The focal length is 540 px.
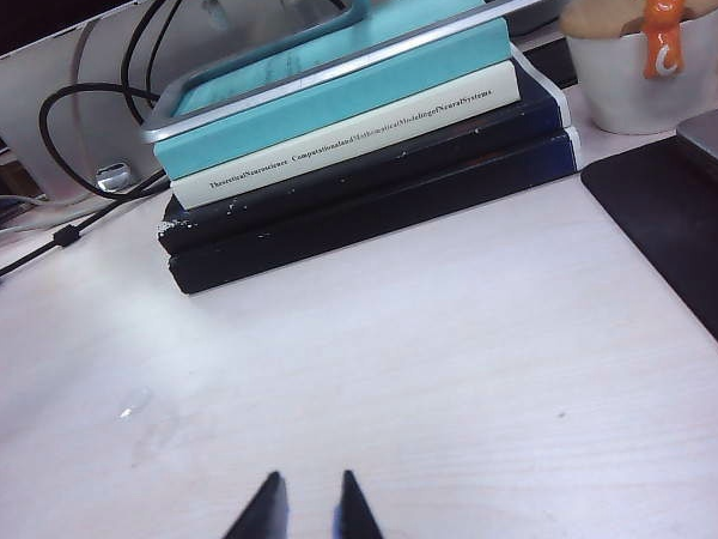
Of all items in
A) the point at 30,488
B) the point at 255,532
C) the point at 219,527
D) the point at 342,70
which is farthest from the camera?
the point at 342,70

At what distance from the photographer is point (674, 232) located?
0.287 m

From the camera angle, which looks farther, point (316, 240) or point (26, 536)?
point (316, 240)

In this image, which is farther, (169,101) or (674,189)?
(169,101)

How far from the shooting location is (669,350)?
0.237 metres

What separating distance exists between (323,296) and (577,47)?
23.6 centimetres

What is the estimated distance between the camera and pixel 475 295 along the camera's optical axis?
30.6 cm

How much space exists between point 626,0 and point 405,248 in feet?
0.697

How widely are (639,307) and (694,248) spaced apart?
47mm

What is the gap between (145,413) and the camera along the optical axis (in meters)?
0.320

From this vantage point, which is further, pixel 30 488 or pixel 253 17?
pixel 253 17

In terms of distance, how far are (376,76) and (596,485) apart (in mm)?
273

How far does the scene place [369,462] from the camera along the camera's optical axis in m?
0.244

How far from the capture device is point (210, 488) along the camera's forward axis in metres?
0.262

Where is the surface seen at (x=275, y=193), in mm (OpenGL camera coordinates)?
(-58, 53, -380)

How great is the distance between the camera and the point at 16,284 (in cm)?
52.7

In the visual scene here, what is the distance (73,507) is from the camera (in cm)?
28.1

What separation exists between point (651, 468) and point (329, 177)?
10.04 inches

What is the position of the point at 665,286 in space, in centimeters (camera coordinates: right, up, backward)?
(15.0, -0.9, -26.6)

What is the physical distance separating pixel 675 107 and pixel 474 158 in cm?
13.4

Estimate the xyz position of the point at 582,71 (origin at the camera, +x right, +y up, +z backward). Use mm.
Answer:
(154, 136, -374)

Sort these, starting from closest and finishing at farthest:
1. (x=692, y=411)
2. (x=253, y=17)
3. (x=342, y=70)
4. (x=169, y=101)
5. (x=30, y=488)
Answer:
(x=692, y=411)
(x=30, y=488)
(x=342, y=70)
(x=169, y=101)
(x=253, y=17)

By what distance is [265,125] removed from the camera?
37.5cm
